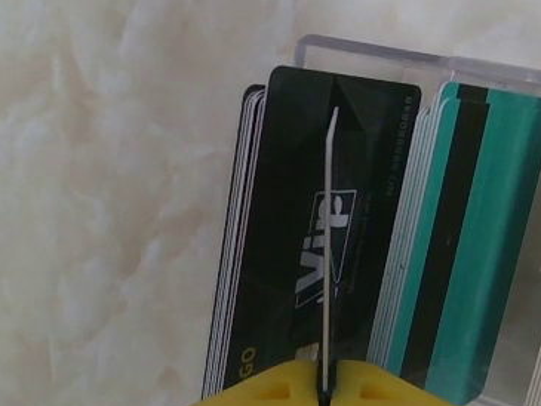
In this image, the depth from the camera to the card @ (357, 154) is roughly 14 cm.
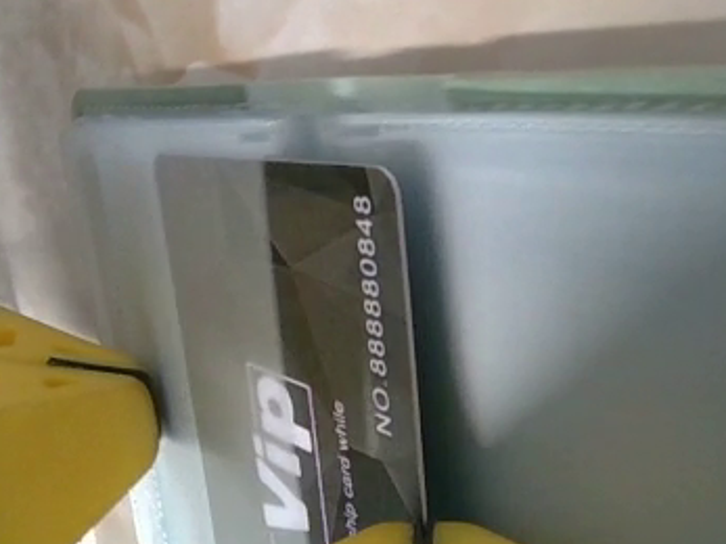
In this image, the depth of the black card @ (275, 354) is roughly 11 cm.
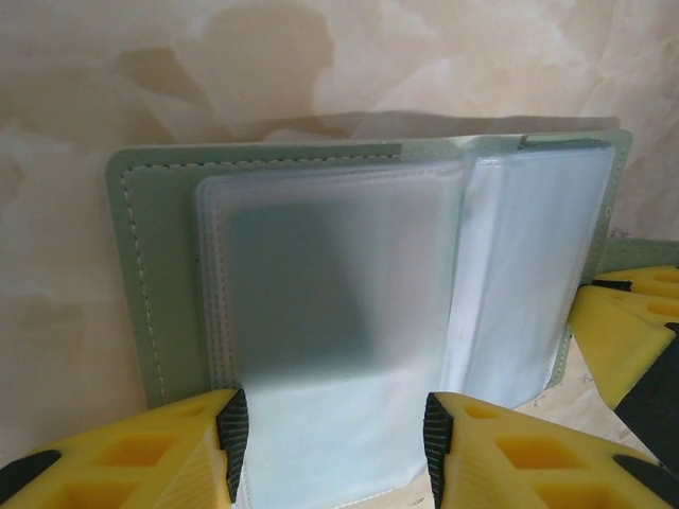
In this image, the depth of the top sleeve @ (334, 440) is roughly 11 cm.
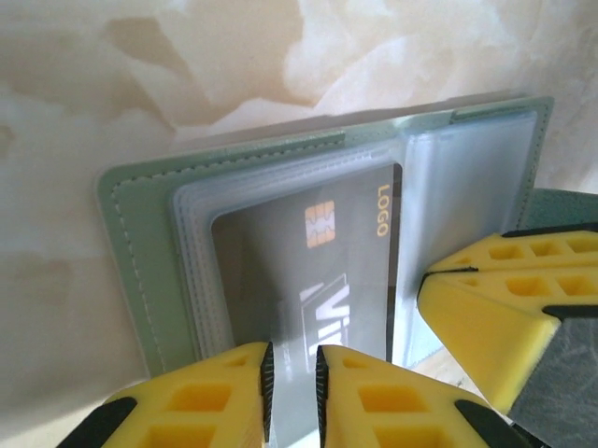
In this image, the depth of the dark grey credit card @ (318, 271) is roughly 10 cm.
